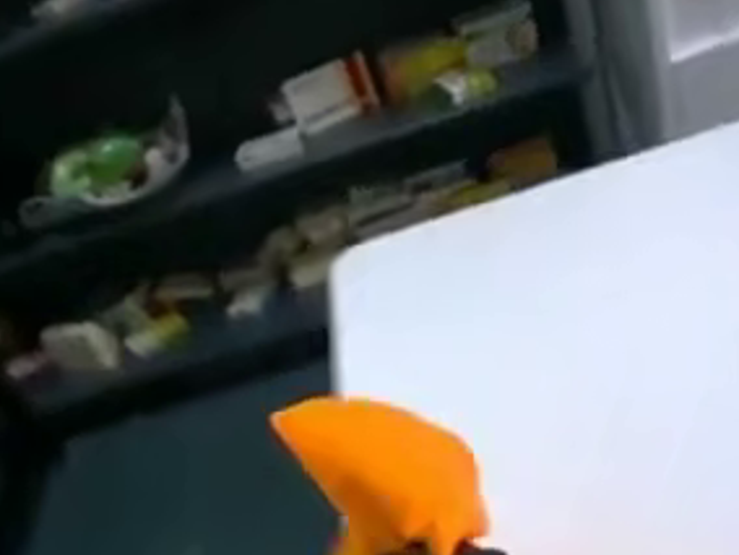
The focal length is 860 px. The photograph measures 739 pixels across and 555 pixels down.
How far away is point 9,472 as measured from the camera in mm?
1899

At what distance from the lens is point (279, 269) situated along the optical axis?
2.01 meters

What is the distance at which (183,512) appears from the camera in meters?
1.71

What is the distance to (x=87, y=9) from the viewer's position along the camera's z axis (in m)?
1.58

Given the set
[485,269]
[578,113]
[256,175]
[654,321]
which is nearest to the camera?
[654,321]

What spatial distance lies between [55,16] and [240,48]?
1.228ft

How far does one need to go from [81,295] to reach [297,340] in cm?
52.1

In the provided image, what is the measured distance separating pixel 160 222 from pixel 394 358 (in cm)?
127.5

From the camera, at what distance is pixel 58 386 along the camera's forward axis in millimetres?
1962

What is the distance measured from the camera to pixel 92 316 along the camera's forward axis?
198.2 cm

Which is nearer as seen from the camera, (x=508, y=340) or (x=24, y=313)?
(x=508, y=340)

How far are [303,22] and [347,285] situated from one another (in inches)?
51.75

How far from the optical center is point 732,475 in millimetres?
365

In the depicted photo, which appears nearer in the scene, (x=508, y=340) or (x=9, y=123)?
(x=508, y=340)

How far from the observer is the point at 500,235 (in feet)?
1.94

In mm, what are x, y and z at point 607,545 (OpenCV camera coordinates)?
(103, 115, 356)

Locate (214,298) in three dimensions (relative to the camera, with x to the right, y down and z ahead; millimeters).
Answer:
(-368, 53, 2058)
